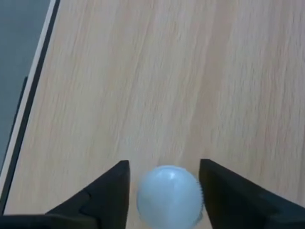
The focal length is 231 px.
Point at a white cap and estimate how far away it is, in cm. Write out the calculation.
Pixel: (170, 200)
Edge pixels: (136, 199), (202, 199)
Apparent size = 202 - 136 = 66 px
Real size ≈ 2.7 cm
Depth = focal length · real size / apparent size = 231 · 2.7 / 66 = 9.5 cm
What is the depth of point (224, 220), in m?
0.080
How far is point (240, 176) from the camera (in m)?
0.085
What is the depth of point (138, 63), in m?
0.172
